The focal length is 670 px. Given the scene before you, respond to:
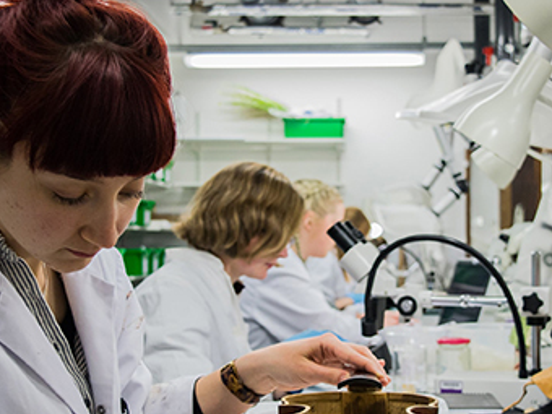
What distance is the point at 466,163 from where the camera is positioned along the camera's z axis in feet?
21.6

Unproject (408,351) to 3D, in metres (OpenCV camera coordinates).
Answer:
(0.41, 0.45, 2.05)

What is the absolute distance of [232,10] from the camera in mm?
4651

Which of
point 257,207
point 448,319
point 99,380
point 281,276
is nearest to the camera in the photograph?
point 99,380

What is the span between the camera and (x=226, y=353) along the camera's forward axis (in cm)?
212

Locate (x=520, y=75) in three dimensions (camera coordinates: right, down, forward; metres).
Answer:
(0.54, -0.29, 1.48)

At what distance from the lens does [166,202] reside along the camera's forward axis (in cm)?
706

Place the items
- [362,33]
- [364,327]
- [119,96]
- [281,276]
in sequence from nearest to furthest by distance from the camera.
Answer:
[119,96]
[364,327]
[281,276]
[362,33]

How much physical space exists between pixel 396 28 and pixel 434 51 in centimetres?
52

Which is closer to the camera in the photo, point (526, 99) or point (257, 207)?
point (526, 99)

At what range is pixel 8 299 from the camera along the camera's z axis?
3.14 feet

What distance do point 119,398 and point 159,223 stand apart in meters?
5.13

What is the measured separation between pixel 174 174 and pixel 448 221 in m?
2.99

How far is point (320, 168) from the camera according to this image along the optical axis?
709 centimetres

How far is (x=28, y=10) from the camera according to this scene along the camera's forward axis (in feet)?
3.07

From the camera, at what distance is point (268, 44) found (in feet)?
21.5

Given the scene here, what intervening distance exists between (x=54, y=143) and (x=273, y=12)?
4.00 metres

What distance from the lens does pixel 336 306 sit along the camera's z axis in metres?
4.76

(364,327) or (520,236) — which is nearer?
(364,327)

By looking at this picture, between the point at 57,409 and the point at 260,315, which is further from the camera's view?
the point at 260,315

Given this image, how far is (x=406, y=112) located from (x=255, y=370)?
1.62 metres

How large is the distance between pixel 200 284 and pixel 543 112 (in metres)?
1.27

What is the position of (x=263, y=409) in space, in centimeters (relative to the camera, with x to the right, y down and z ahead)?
(-3, 42, 138)
